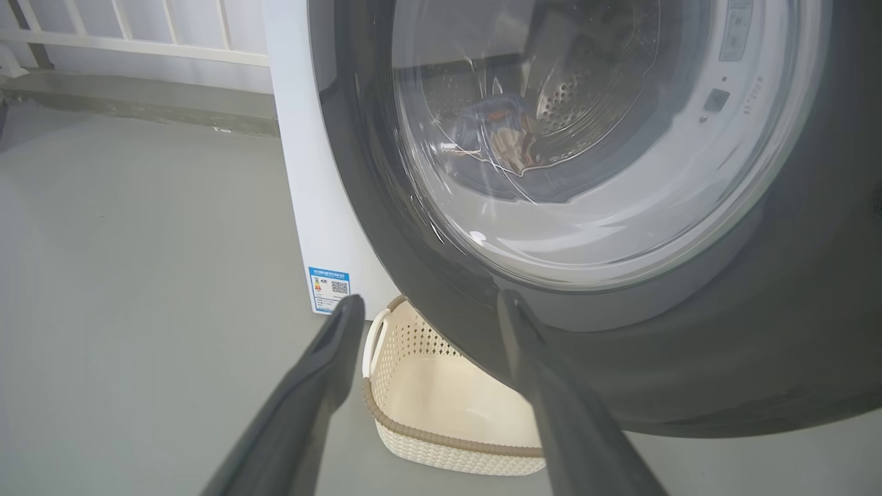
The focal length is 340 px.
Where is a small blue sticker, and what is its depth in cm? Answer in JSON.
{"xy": [329, 281], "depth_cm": 55.0}
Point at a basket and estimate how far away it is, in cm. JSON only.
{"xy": [455, 421], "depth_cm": 50.5}
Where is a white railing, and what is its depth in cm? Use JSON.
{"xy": [78, 38], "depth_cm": 100.0}
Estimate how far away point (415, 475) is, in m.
0.436
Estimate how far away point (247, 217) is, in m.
0.818
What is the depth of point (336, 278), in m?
0.544
